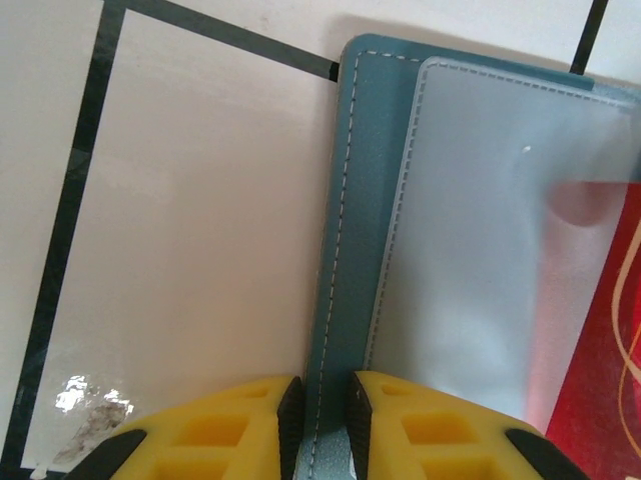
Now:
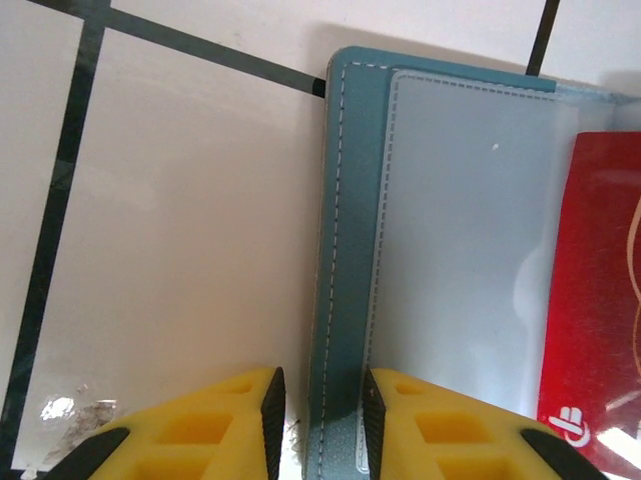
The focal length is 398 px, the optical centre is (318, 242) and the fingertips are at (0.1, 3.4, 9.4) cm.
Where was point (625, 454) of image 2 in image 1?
out of view
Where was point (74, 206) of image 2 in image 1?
[90, 197]
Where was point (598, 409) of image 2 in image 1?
out of view
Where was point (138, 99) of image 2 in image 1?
[161, 87]
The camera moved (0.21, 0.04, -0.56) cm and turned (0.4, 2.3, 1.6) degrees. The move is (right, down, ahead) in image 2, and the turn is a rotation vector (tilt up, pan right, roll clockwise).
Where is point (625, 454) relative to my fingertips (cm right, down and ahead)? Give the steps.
In image 1: out of view, so can't triangulate
Depth ≈ 9.5 cm
Right of the camera = (x - centre x) × depth / focal length = (625 - 318) × 9.5 / 398 = 7.3 cm
Down from the camera = (y - centre y) × depth / focal length = (454 - 242) × 9.5 / 398 = 5.1 cm
Offset = (right, down, depth) - fingertips = (7.3, 5.1, 9.5) - (0.1, 3.4, 9.4) = (7.2, 1.7, 0.1) cm
Between the fingers? no
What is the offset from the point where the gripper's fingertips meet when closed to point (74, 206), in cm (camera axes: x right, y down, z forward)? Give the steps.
In image 1: (90, 197)
Lens distortion: small
Corrected for the turn = (90, 197) rotated by (-0.4, -2.3, -1.6) degrees = (67, 206)
Shift in x = 67 - 74 = -7 px, too small to triangulate
Depth ≈ 8.2 cm
Right of the camera = (x - centre x) × depth / focal length = (74 - 318) × 8.2 / 398 = -5.0 cm
Down from the camera = (y - centre y) × depth / focal length = (206 - 242) × 8.2 / 398 = -0.7 cm
Offset = (right, down, depth) - fingertips = (-5.0, -0.7, 8.2) - (0.1, 3.4, 9.4) = (-5.1, -4.1, -1.2) cm
Between the fingers? no
